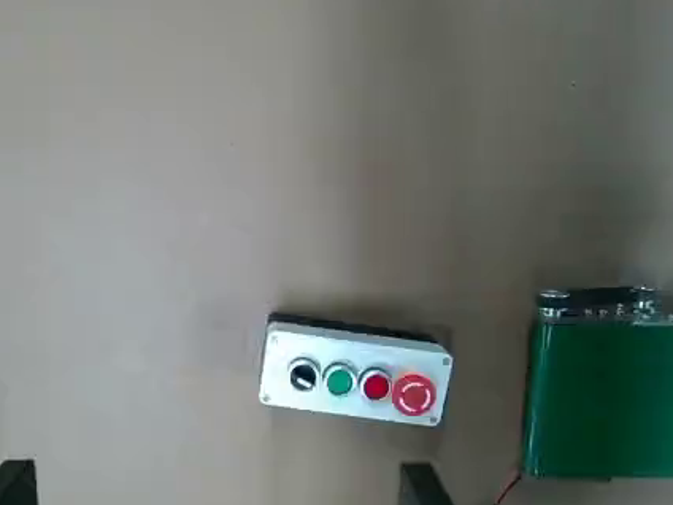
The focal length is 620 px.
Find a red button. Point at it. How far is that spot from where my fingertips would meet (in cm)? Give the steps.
Where the fingertips would meet: at (222, 472), depth ≈ 15.6 cm
Red button: at (413, 389), depth ≈ 54.8 cm
Ahead = object depth - fingertip depth = 54.8 - 15.6 = 39.2 cm
Right of the fingertips ≈ 14.9 cm
Down from the fingertips ≈ 5.4 cm
Distance = sqrt(ahead^2 + right^2 + down^2) = sqrt(39.2^2 + 14.9^2 + 5.4^2) = 42.3 cm
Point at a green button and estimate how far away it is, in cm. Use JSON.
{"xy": [338, 378], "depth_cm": 55.4}
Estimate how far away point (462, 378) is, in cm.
63.3
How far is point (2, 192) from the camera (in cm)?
59.9
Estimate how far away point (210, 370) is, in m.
0.633
